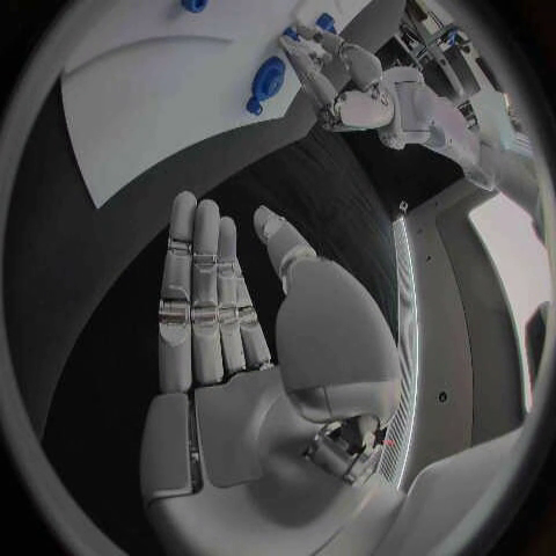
Q1. Given the surface at (273,124) and the surface at (353,244), return the one farther from the camera.
[A] the surface at (353,244)
[B] the surface at (273,124)
A1. A

Q2. Given the surface at (273,133) and the surface at (200,122), return the one farther from the camera.
[A] the surface at (273,133)
[B] the surface at (200,122)
A2. A

Q3. Given the surface at (306,184) and the surface at (138,242), return the one farther from the camera.
[A] the surface at (306,184)
[B] the surface at (138,242)
A3. A

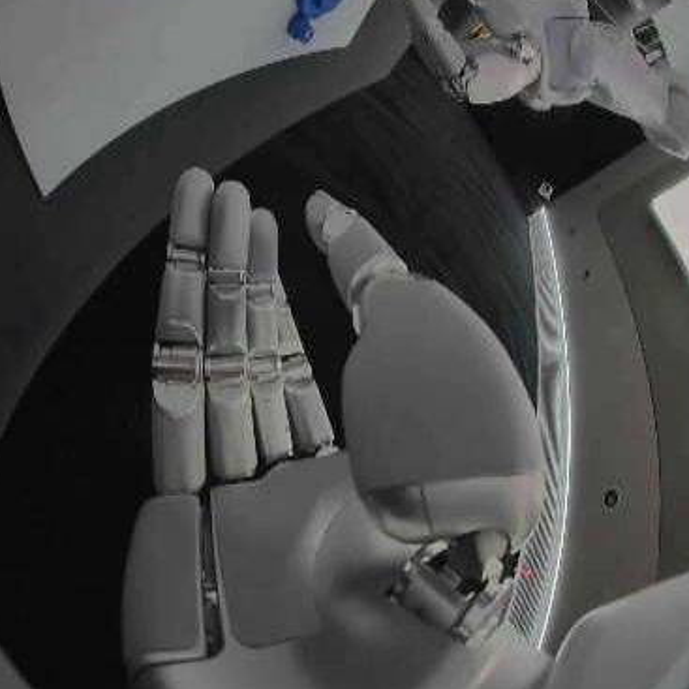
Q4. Given the surface at (119,188) and the surface at (417,261), return the one farther from the camera.
[A] the surface at (417,261)
[B] the surface at (119,188)
A4. A

Q5. Given the surface at (483,308) and the surface at (427,94), return the one farther from the camera.
[A] the surface at (427,94)
[B] the surface at (483,308)
A5. A

Q6. Given the surface at (177,59) and the surface at (235,98), return the one farther from the camera.
[A] the surface at (177,59)
[B] the surface at (235,98)
A6. B

